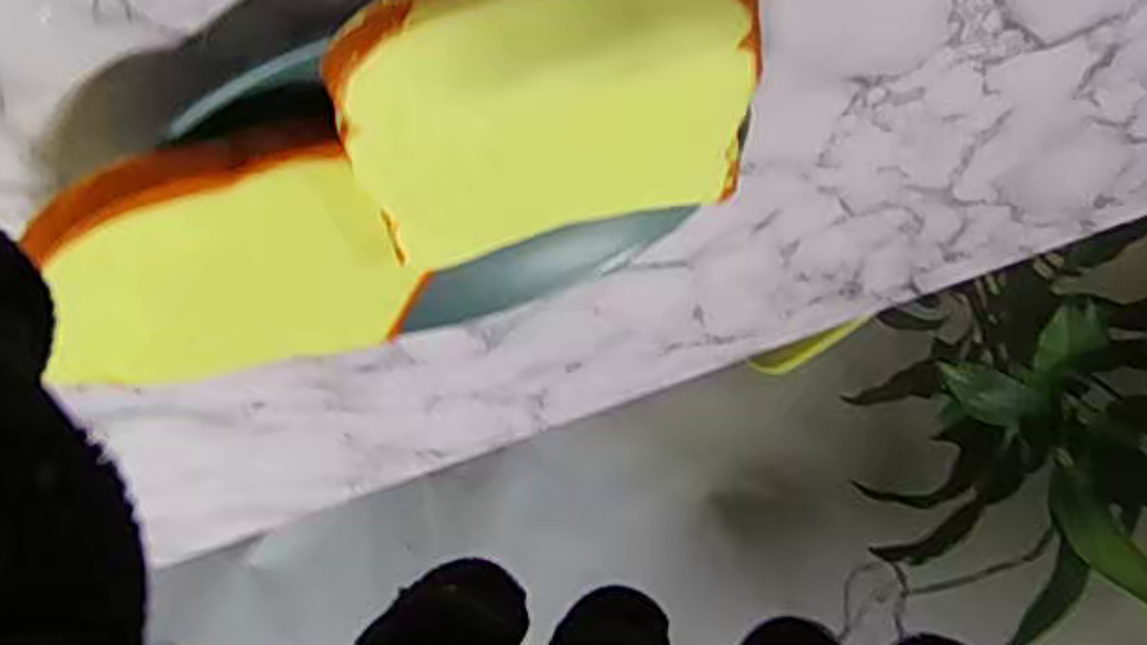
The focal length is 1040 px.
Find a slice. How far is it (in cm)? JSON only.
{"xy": [542, 82], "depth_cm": 23.0}
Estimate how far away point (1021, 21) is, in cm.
33.5
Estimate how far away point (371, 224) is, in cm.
29.3
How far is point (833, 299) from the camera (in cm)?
54.5
